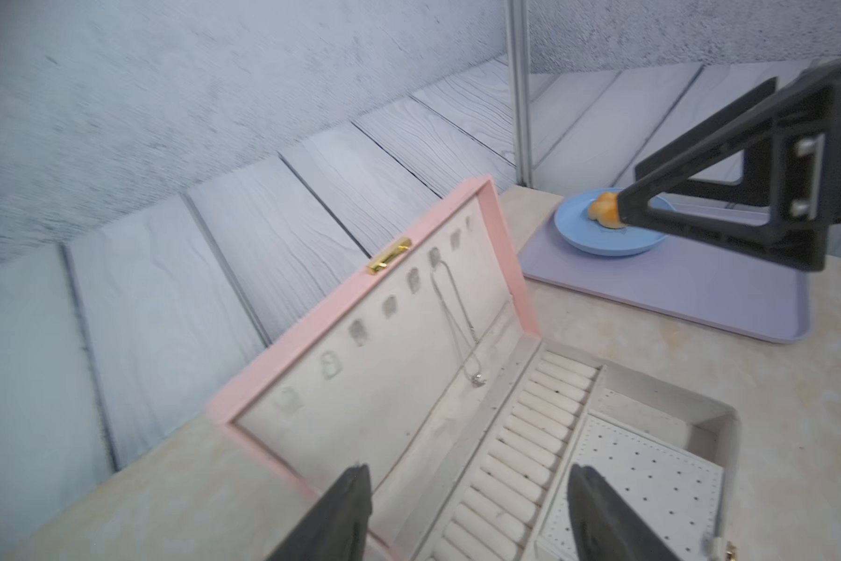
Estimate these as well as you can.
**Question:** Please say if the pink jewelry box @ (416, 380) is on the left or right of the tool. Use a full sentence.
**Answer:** To bring the tool in line with the pink jewelry box, nudge it left.

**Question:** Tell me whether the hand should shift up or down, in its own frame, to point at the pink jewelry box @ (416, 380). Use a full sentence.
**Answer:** To aim directly at the pink jewelry box @ (416, 380), the end effector must shift, in its own frame, down.

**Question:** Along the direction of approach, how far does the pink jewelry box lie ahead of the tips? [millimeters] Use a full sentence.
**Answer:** The approach-axis offset between the TCP and the pink jewelry box is 154 mm.

